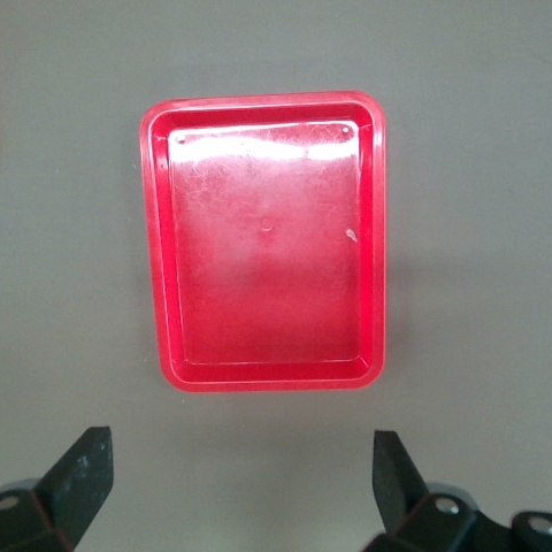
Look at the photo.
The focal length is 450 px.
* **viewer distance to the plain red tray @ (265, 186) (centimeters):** 51.1
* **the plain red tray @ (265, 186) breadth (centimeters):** 26.2
